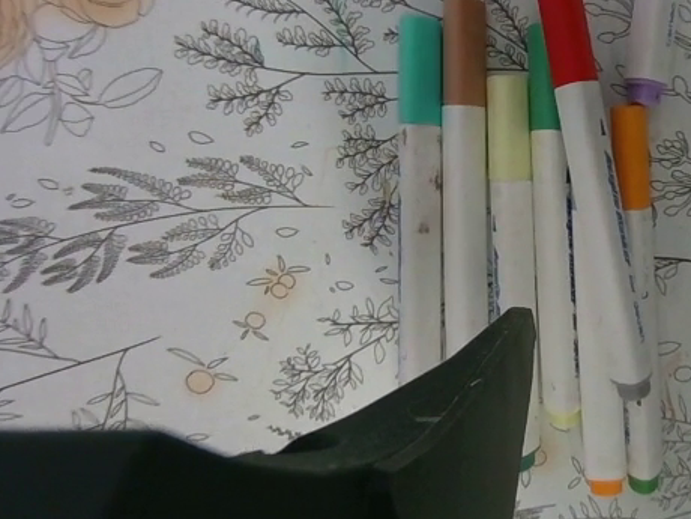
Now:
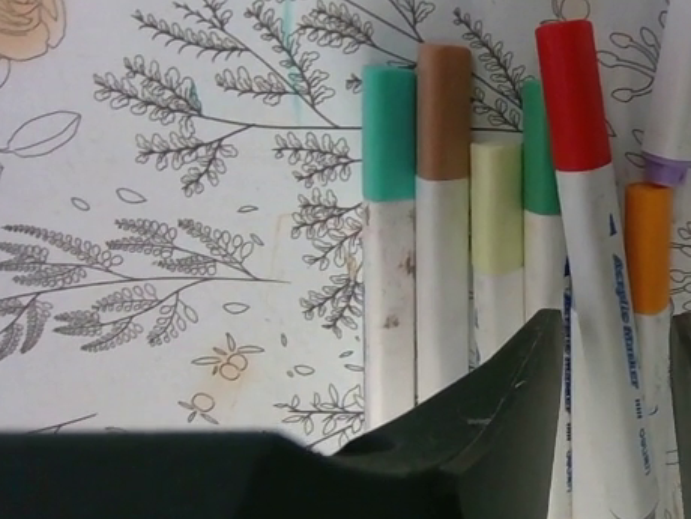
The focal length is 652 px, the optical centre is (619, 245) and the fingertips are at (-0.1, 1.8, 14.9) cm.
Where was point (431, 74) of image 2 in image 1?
[454, 18]
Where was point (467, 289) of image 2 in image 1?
[485, 201]
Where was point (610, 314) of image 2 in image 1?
[604, 203]
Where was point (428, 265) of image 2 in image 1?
[454, 177]
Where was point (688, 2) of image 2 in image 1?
out of view
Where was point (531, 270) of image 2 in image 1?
[538, 179]
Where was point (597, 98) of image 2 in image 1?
[585, 32]
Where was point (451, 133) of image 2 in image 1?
[471, 65]
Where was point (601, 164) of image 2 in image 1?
[591, 80]
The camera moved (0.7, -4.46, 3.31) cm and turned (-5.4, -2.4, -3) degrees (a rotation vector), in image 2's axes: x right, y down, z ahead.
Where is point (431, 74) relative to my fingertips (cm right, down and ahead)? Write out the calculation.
In image 1: (454, 18)
Lens distortion: small
Without the rotation = (454, 18) rotated by (5.4, 2.4, 3) degrees = (491, -59)
Shift in y = -59 − 74 = -133 px
Pixels from centre = -59 − 245 = -304 px
Depth = (focal length × move down − pixels from centre × move ahead) / shift = (652 × (-4.46) − (-304) × 3.31) / (-133) = (-2907.92 − (-1006.24)) / (-133) = -1901.68 / (-133) = 14.3 cm
Right of the camera = (x − centre x) × depth / focal length = (431 − 619) × 14.3 / 652 = -4.1 cm
Down from the camera = (y − centre y) × depth / focal length = (74 − 245) × 14.3 / 652 = -3.8 cm
Offset = (right, down, depth) − fingertips = (-4.1, -3.8, 14.3) − (-0.1, 1.8, 14.9) = (-4.0, -5.6, -0.6) cm
Between the fingers? no
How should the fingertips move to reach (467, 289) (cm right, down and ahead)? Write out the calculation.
In image 1: (485, 201)
Lens distortion: small
Without the rotation = (485, 201) rotated by (5.4, 2.4, 3) degrees = (516, 133)
Shift in y = 133 − 289 = -156 px
Pixels from centre = 133 − 245 = -112 px
Depth = (focal length × move down − pixels from centre × move ahead) / shift = (652 × (-4.46) − (-112) × 3.31) / (-156) = (-2907.92 − (-370.72)) / (-156) = -2537.2 / (-156) = 16.3 cm
Right of the camera = (x − centre x) × depth / focal length = (467 − 619) × 16.3 / 652 = -3.8 cm
Down from the camera = (y − centre y) × depth / focal length = (289 − 245) × 16.3 / 652 = 1.1 cm
Offset = (right, down, depth) − fingertips = (-3.8, 1.1, 16.3) − (-0.1, 1.8, 14.9) = (-3.7, -0.7, 1.4) cm
Between the fingers? maybe
